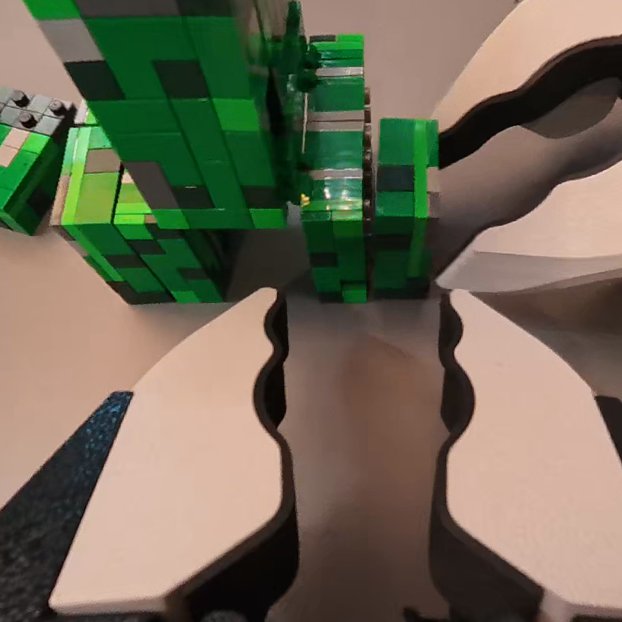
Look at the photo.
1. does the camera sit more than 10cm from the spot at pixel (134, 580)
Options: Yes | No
No
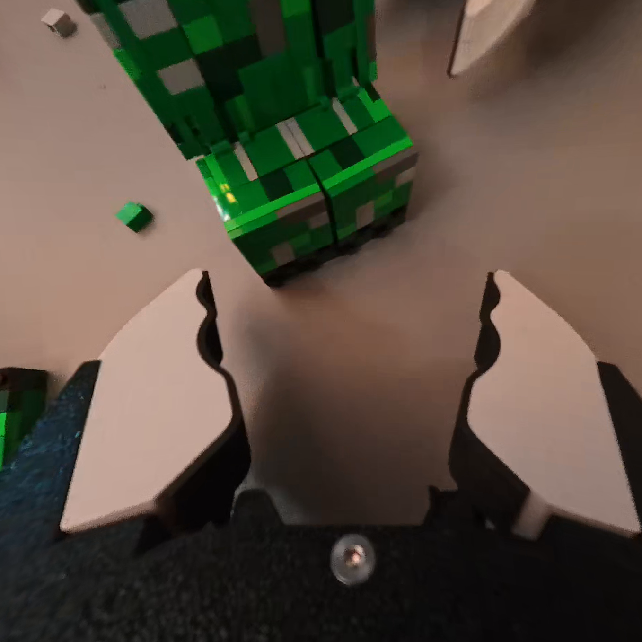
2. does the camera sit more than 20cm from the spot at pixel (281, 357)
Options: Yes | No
No
